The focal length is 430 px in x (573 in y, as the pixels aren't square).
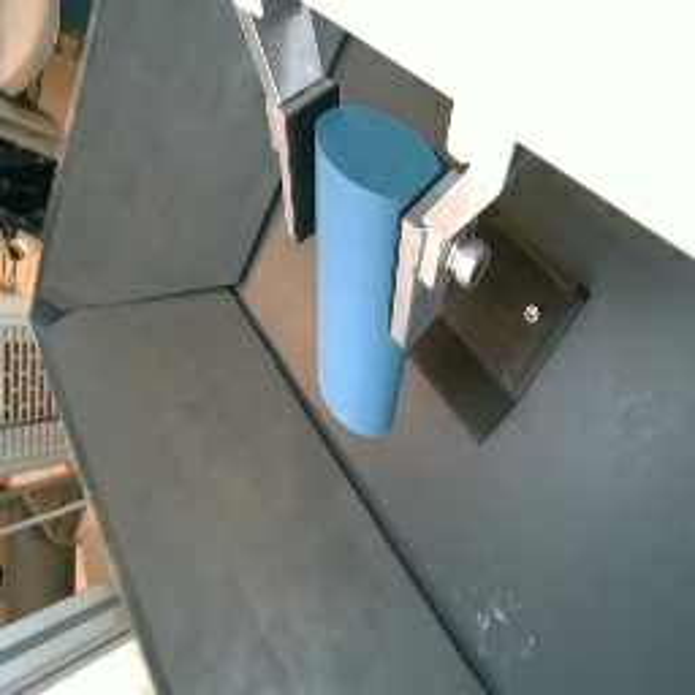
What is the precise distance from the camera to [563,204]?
30.5cm

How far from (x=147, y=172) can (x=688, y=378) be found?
49.1 centimetres

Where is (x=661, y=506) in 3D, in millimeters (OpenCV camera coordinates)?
(210, 78, 274)

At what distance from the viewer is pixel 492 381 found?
326 mm

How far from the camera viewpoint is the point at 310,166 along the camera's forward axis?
0.462ft

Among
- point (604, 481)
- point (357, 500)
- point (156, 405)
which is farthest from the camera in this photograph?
point (156, 405)

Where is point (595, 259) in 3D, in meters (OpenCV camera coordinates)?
(0.179, -0.046, 0.294)

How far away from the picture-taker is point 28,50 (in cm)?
135.3

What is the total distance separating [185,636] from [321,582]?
0.393 feet

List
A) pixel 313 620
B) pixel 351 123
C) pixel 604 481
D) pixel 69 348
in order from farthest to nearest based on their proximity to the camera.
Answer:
pixel 69 348 > pixel 313 620 > pixel 604 481 > pixel 351 123

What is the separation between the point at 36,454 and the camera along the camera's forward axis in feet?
3.608

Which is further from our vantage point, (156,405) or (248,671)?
(156,405)

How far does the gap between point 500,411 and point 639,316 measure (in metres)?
0.101

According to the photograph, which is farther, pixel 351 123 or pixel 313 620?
pixel 313 620

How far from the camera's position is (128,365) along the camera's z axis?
1.546 feet

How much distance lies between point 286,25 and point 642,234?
0.878 ft

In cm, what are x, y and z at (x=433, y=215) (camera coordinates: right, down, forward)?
(2.3, -2.4, 10.5)

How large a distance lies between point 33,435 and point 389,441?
110.7 centimetres

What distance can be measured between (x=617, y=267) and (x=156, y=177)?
17.06 inches

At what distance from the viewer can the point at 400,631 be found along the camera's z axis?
1.151ft

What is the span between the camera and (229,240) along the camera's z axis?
0.481 metres

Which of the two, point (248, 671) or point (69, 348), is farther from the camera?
point (69, 348)

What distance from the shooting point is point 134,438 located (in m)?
0.434
